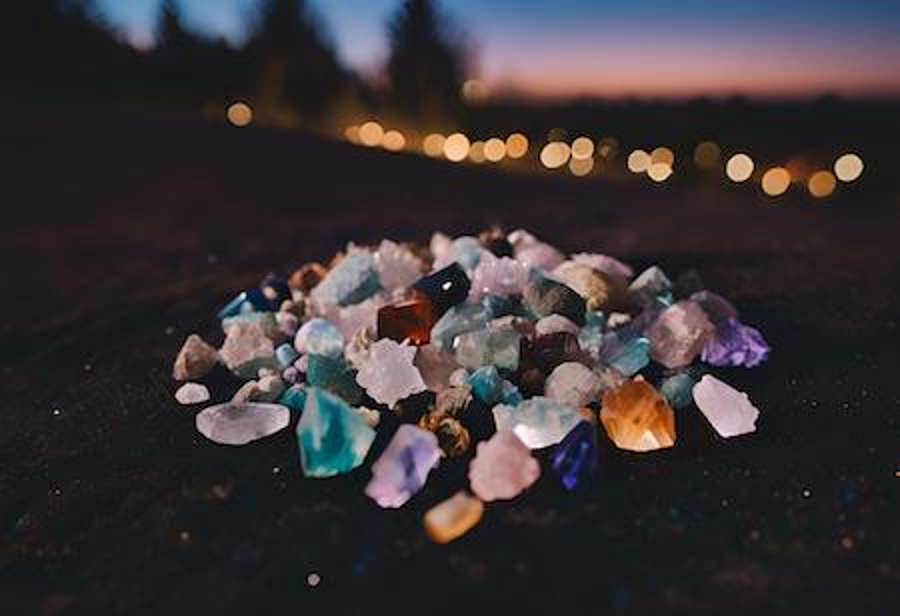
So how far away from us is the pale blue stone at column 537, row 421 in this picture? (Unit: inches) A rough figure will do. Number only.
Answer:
14
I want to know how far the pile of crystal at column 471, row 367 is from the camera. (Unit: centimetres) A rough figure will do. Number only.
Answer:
40
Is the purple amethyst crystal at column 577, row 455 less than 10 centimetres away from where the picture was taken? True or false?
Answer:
False.
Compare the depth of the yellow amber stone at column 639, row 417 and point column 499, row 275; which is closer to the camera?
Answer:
yellow amber stone at column 639, row 417
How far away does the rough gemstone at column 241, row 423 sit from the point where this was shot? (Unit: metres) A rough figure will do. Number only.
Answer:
0.38
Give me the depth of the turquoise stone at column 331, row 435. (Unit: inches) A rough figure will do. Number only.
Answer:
14
